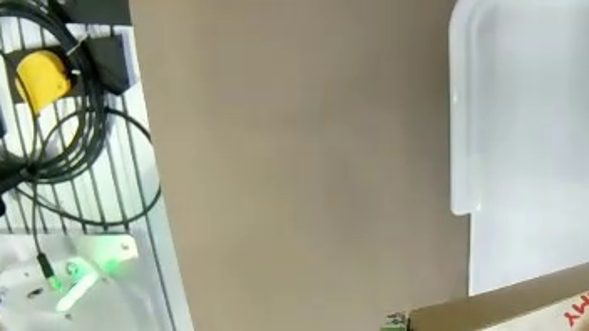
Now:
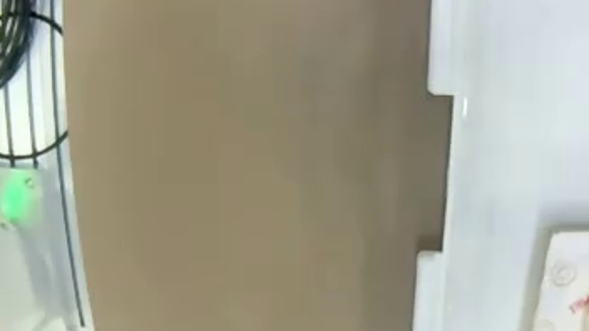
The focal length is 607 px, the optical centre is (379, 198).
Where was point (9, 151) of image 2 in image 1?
[101, 219]
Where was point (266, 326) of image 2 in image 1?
out of view
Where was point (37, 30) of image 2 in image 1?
[113, 122]
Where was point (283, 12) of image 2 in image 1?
[334, 151]
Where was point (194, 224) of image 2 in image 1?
[279, 301]
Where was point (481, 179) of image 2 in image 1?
[494, 262]
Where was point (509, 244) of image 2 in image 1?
hidden
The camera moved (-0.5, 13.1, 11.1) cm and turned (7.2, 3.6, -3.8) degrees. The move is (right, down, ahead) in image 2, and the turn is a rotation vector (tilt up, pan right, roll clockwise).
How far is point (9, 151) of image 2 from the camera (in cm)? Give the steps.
Match in image 1: (101, 219)
Lens distortion: too large to triangulate
Depth by eye ≈ 52.6 cm
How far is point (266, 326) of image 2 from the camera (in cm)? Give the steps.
Match in image 1: out of view, so can't triangulate
Depth by eye ≈ 41.4 cm
